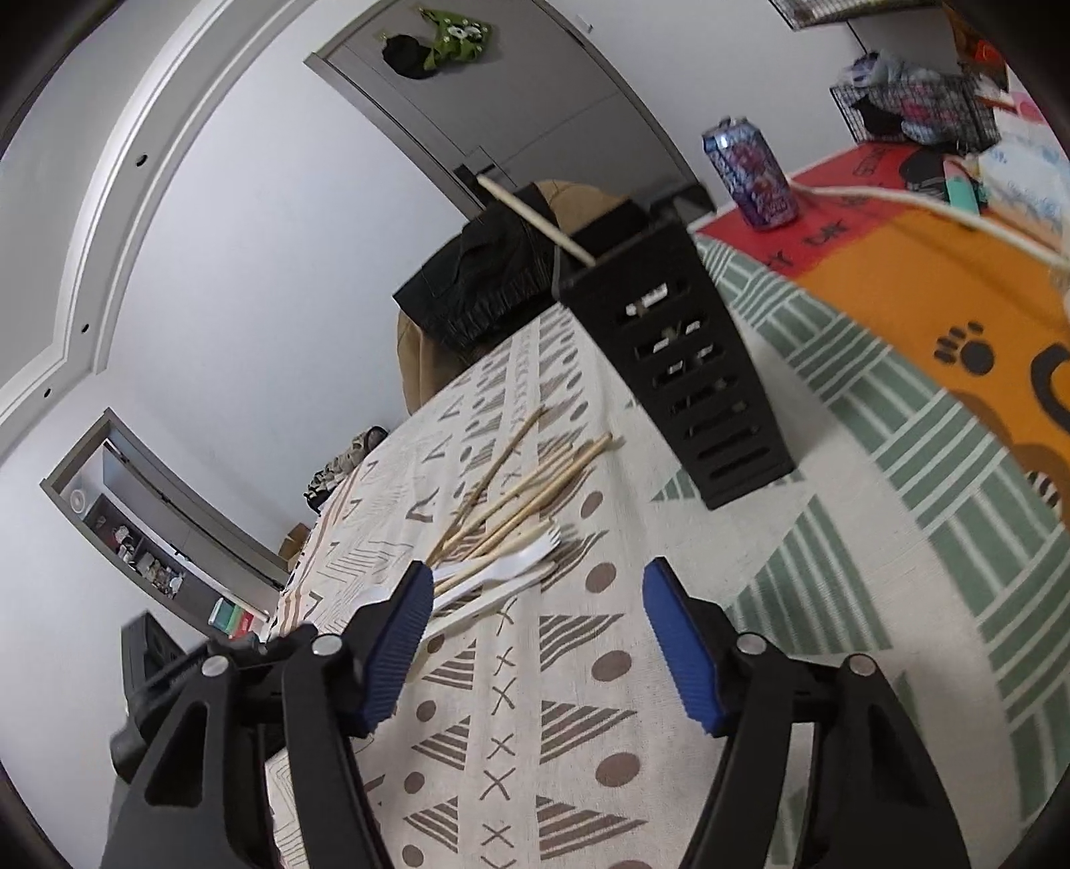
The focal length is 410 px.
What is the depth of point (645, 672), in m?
0.145
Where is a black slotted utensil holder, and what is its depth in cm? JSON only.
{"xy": [648, 303], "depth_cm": 12.2}
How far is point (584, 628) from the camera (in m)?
0.180
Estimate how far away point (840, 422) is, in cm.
15.1
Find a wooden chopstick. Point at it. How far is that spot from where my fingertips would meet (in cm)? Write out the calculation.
Where the fingertips would meet: pixel (538, 571), depth ~ 12.9 cm
Wooden chopstick: pixel (548, 493), depth ~ 25.6 cm
Forward = object depth - fingertip depth = 25.6 - 12.9 = 12.7 cm
Right of the fingertips ~ 0.7 cm
Down from the fingertips ~ -1.4 cm
Total distance = sqrt(forward**2 + right**2 + down**2) = sqrt(12.7**2 + 0.7**2 + (-1.4)**2) = 12.8 cm
